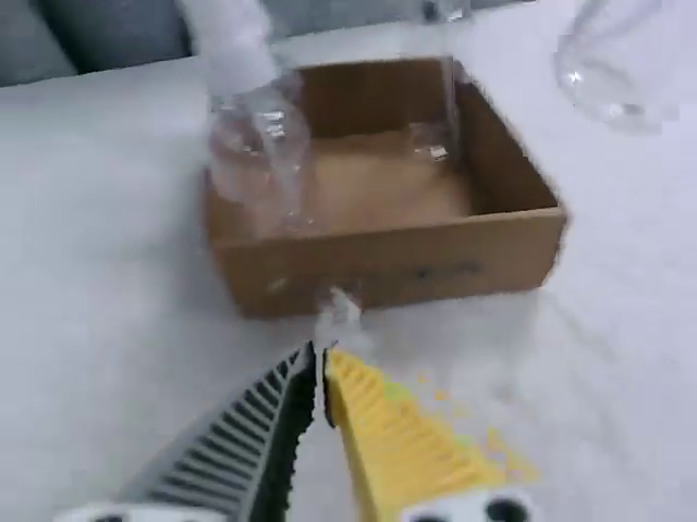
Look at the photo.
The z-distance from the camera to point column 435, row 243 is 0.225 metres.
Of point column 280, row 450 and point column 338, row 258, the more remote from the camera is point column 338, row 258.
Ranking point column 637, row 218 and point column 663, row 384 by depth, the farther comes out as point column 637, row 218.
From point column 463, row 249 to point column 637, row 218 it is 0.114 metres.
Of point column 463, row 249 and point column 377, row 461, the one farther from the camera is point column 463, row 249.
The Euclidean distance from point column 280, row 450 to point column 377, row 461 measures 0.020 metres.
